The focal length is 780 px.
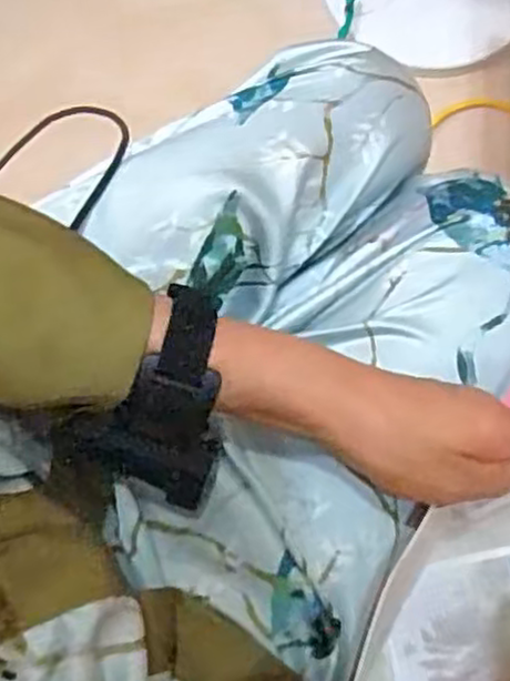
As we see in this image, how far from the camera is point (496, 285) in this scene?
42.8cm

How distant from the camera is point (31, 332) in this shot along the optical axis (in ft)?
1.102

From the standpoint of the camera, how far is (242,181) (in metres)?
0.454

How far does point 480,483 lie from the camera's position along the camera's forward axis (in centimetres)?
36.8

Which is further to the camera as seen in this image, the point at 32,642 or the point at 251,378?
the point at 251,378

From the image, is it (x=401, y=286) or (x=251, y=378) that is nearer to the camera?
(x=251, y=378)

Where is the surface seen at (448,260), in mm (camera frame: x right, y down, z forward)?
(110, -46, 433)

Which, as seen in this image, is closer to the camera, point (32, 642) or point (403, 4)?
point (32, 642)

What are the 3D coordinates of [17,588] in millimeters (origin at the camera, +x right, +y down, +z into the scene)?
(-85, 88, 316)

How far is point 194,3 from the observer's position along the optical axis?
986 millimetres

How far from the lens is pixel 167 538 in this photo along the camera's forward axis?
417 mm

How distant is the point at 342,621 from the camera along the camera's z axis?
0.412 meters

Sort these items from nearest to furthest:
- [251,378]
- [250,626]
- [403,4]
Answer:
[251,378] < [250,626] < [403,4]

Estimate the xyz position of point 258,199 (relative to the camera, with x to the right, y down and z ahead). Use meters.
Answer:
(0.003, -0.084, 0.456)

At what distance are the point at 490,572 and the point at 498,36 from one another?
65.0 centimetres

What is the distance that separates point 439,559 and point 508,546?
42 mm

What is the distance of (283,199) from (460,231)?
0.107 metres

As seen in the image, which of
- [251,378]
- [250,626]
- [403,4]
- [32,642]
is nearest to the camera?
[32,642]

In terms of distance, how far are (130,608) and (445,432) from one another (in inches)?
5.94

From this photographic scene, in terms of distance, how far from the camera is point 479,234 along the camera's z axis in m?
0.432

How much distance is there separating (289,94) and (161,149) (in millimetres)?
87

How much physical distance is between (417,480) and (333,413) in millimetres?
50

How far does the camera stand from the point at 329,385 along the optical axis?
0.356 m
